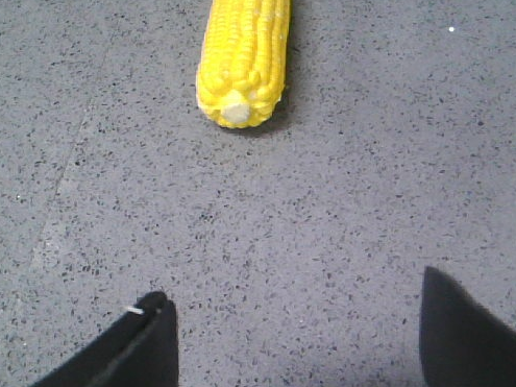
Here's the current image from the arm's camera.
Operator: Q: how far are the fingertips from the corn at (243, 61) in inches? Just the number.
Robot: 7.1
